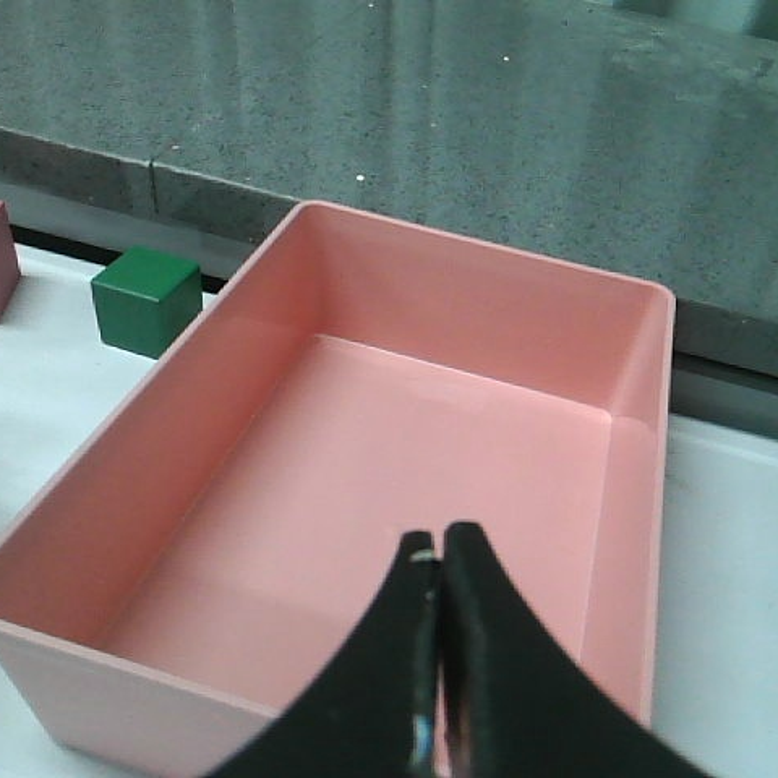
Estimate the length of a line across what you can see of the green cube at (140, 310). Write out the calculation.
Actual size ≈ 6.9 cm
Opposite edges: (129, 350), (158, 251)
Apparent size = √((158 − 129)² + (350 − 251)²) = 103 px
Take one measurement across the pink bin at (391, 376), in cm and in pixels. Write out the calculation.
Actual size ≈ 25.2 cm
Opposite edges: (52, 478), (658, 513)
Apparent size = √((658 − 52)² + (513 − 478)²) = 607 px
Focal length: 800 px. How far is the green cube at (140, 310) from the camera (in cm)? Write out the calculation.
Distance from the camera = focal length × actual size ÷ apparent size = 800 × 6.9 ÷ 103 = 53.6 cm
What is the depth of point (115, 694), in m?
0.276
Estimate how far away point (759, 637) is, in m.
0.421
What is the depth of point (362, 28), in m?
0.800
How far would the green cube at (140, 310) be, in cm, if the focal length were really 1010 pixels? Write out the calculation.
Distance from the camera = focal length × actual size ÷ apparent size = 1010 × 6.9 ÷ 103 = 67.7 cm
